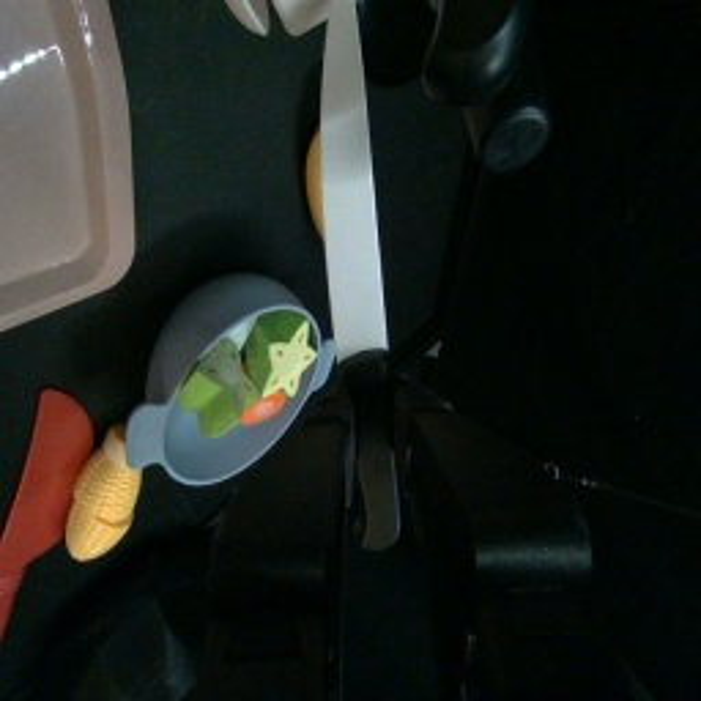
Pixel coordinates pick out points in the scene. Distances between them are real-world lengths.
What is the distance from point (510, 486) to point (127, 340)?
0.253m

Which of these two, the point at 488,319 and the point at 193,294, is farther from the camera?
the point at 488,319

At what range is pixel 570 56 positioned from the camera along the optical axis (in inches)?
13.90

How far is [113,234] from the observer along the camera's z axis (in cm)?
21.4

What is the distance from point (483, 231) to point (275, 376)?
0.297m

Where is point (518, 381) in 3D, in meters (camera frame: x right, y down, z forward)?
(0.199, 0.030, 0.515)

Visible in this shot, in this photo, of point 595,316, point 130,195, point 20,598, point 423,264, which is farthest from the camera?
point 423,264

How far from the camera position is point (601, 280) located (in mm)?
394

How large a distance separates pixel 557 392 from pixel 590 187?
0.177 m

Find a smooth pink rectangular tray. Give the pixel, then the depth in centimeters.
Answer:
(56, 151), 19.1 centimeters

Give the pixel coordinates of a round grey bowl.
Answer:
(231, 390)

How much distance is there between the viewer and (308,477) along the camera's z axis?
8.6 cm

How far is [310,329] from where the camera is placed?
0.991 feet

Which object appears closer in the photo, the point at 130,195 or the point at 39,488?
the point at 130,195

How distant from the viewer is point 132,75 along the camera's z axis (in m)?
0.199

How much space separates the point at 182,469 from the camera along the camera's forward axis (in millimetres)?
285

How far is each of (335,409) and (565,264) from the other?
1.235 ft

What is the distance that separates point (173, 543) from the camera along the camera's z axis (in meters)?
0.405

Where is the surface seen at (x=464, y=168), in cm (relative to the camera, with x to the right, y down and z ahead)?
(11.5, -14.0, 44.5)
